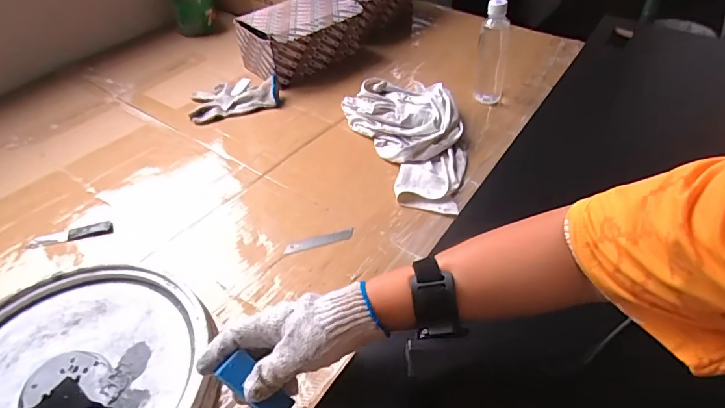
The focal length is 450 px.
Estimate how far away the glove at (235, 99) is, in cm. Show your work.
Opposite edges: (189, 114), (279, 93)
Real span ≈ 18.2 cm
Apparent span = sqrt((279 - 189)^2 + (114 - 93)^2) = 92 px
Distance from the camera = focal length * real span / apparent span = 450 * 18.2 / 92 = 89.0 cm
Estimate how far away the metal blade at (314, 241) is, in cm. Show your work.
Opposite edges: (284, 249), (352, 232)
Real span ≈ 9.8 cm
Apparent span = sqrt((352 - 284)^2 + (249 - 232)^2) = 70 px
Distance from the camera = focal length * real span / apparent span = 450 * 9.8 / 70 = 63.0 cm
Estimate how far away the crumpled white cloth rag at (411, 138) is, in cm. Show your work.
Opposite edges: (369, 78), (457, 214)
Real span ≈ 27.4 cm
Apparent span = sqrt((457 - 369)^2 + (214 - 78)^2) = 162 px
Distance from the camera = focal length * real span / apparent span = 450 * 27.4 / 162 = 76.1 cm
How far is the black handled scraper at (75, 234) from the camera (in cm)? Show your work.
Opposite edges: (28, 244), (113, 226)
Real span ≈ 12.3 cm
Apparent span = sqrt((113 - 28)^2 + (244 - 226)^2) = 87 px
Distance from the camera = focal length * real span / apparent span = 450 * 12.3 / 87 = 63.6 cm
